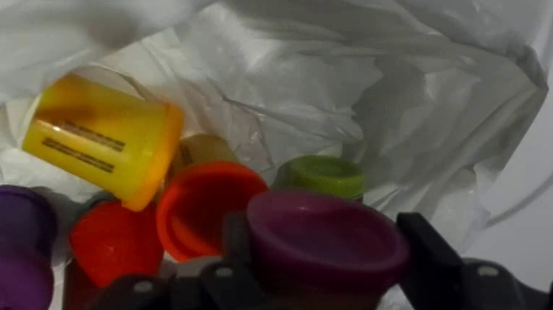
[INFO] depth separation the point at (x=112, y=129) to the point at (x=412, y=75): 4.0 centimetres
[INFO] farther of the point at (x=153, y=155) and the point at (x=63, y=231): The point at (x=63, y=231)
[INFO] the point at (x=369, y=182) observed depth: 26.7 centimetres
